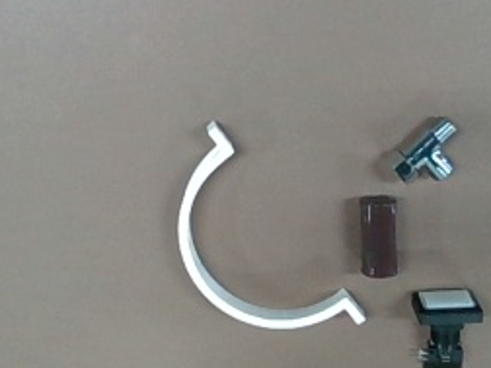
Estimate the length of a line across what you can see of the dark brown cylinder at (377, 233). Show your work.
True size ≈ 6.3 cm
Edges: (377, 197), (377, 277)
Apparent size = 277 − 197 = 80 px
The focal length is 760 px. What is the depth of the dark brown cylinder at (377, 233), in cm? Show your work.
Distance = focal length × true size / apparent size = 760 × 6.3 / 80 = 59.9 cm
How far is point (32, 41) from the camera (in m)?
0.598
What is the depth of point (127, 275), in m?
0.623
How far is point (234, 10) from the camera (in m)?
0.594
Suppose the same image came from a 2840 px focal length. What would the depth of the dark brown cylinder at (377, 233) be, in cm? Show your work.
Distance = focal length × true size / apparent size = 2840 × 6.3 / 80 = 223.7 cm
